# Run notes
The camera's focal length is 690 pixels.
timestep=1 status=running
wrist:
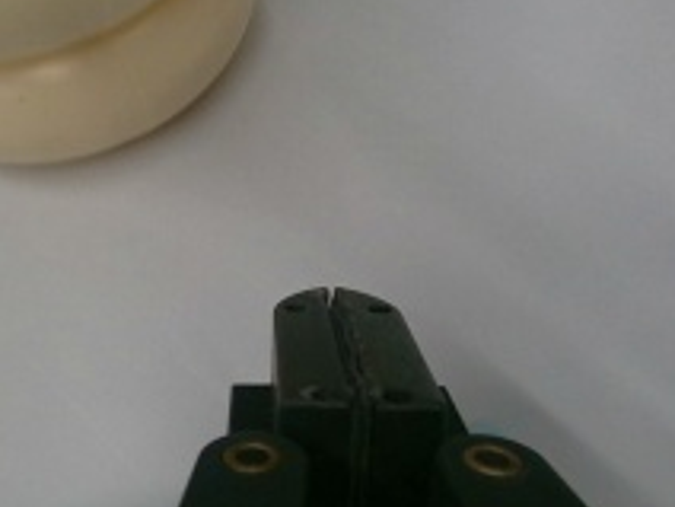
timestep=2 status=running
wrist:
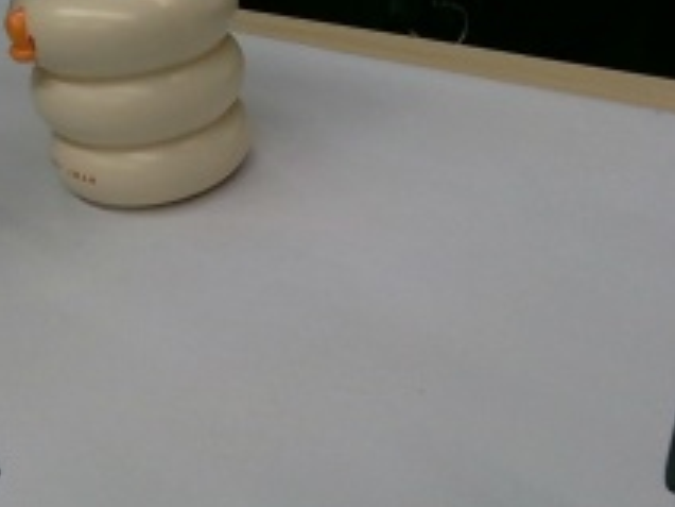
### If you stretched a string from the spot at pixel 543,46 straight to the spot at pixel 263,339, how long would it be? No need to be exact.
147 cm

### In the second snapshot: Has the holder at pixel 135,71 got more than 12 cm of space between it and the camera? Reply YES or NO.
YES

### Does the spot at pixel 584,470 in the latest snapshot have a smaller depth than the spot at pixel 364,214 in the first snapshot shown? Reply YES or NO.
NO

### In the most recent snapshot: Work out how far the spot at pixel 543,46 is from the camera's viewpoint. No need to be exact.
157 cm

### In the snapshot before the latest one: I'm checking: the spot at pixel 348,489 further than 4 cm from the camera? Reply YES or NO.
YES

